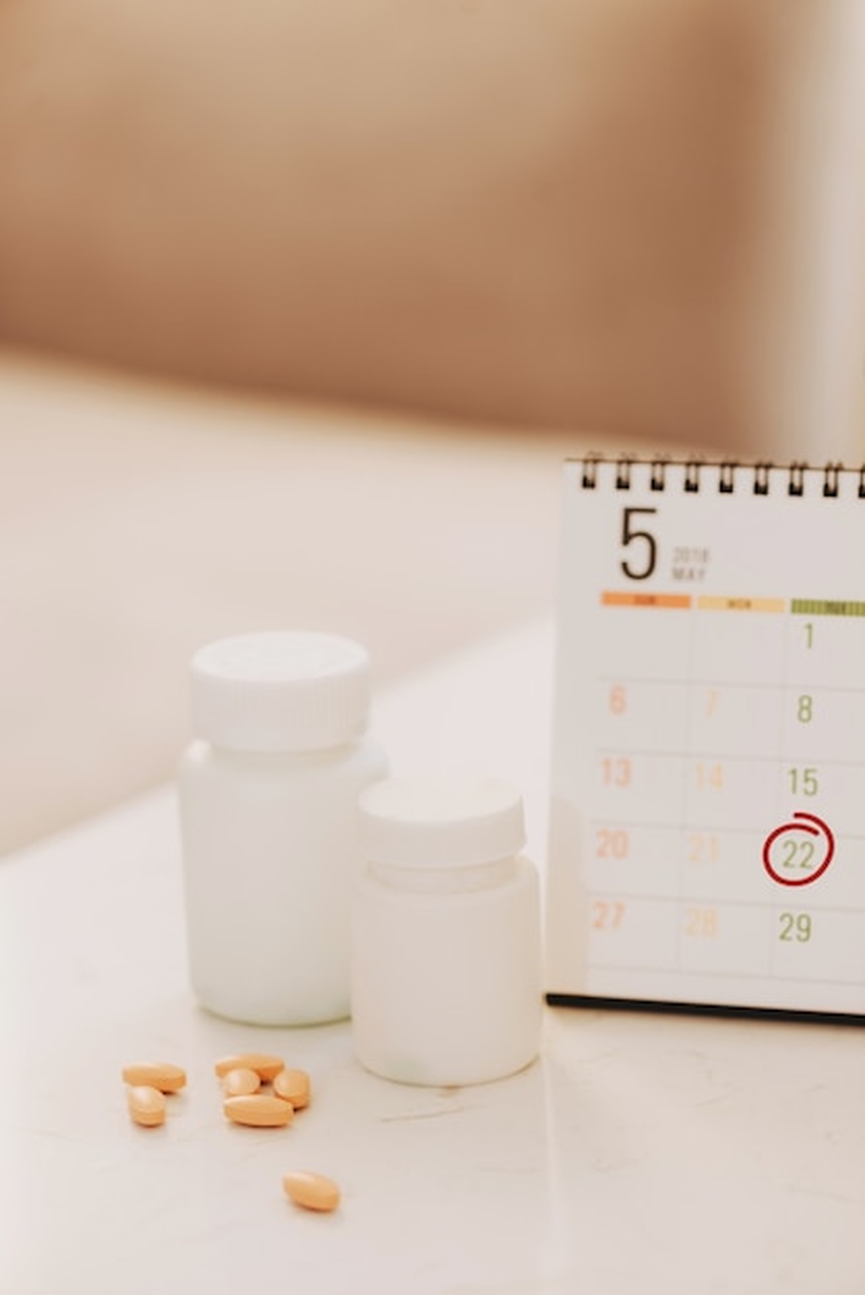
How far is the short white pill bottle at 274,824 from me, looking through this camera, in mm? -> around 708 mm
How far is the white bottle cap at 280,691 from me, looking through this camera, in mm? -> around 700 mm
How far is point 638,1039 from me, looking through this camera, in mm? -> around 721 mm
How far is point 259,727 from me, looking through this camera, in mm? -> around 701 mm
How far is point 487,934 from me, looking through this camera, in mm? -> around 680 mm
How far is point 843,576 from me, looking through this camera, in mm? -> around 708 mm
